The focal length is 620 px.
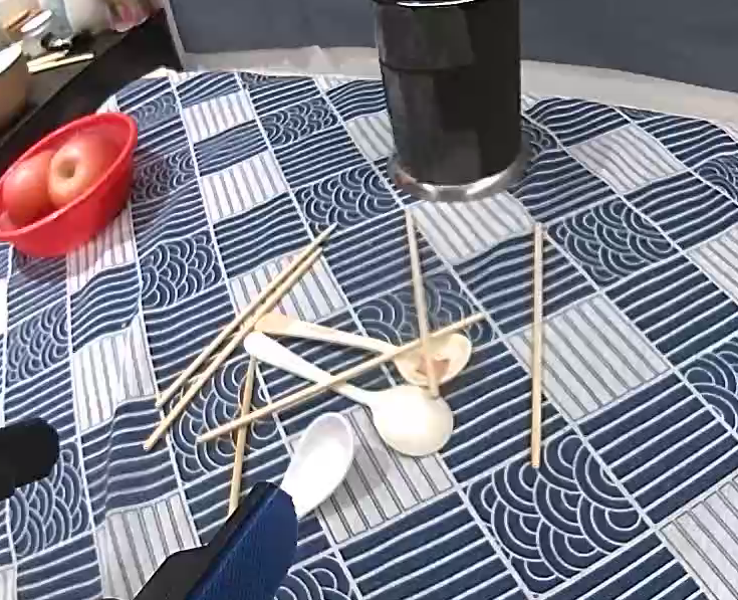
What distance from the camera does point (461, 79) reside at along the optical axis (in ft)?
1.310

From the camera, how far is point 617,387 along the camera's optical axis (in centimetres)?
33.3

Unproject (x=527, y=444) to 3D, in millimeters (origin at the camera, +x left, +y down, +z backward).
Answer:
(-85, 79, -323)

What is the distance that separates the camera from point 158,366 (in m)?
0.420

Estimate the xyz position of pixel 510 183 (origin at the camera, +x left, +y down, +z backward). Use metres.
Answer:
(-0.109, -0.092, -0.469)

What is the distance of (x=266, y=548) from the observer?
0.106 m

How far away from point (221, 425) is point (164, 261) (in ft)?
0.599

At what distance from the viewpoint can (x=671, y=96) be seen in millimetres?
523

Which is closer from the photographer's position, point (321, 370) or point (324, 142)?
point (321, 370)

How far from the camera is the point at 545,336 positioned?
0.369 metres

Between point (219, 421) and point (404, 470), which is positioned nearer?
point (404, 470)

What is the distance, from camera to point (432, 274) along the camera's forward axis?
0.423 m

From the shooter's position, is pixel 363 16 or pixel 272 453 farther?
pixel 363 16

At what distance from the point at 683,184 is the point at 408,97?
0.228 metres

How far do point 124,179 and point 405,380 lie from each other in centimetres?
33.8

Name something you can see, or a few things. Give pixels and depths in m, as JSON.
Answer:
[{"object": "black cylindrical holder", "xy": [450, 89], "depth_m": 0.406}, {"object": "white spoon", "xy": [319, 456], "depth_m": 0.328}, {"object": "cream spoon", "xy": [415, 418], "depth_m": 0.334}, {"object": "beige spoon", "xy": [456, 354], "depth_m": 0.362}]

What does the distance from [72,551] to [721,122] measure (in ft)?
2.043

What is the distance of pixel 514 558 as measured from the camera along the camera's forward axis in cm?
28.3
